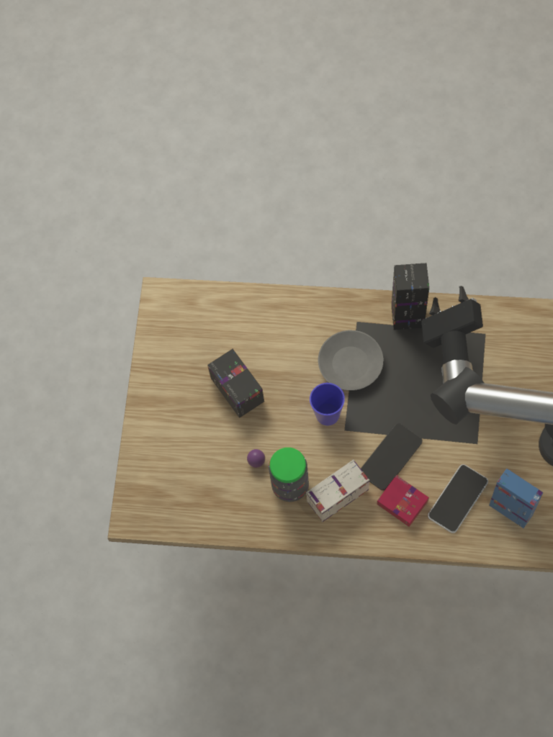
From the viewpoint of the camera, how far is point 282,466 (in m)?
2.911

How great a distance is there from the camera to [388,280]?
4174 mm

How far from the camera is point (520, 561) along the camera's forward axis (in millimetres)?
2956

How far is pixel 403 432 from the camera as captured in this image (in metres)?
3.077

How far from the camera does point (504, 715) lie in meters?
3.645

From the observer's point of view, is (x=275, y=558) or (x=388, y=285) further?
(x=388, y=285)

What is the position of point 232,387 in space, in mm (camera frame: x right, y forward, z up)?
(-101, 3058, -44)

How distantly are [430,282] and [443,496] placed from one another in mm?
1284

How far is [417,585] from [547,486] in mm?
879

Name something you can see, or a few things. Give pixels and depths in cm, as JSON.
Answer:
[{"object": "ball", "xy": [255, 458], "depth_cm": 303.5}, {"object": "box", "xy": [236, 383], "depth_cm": 306.1}]

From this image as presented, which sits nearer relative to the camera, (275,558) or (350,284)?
(275,558)

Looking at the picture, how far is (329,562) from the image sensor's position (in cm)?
383.4

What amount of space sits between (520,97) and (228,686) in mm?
2149

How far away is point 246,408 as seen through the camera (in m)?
3.096

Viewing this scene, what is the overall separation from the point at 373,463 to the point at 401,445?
0.078 meters

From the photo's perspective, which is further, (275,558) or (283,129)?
(283,129)

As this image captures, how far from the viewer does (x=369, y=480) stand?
296.8 cm

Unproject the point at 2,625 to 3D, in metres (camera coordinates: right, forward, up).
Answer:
(-0.789, 3.809, -0.741)
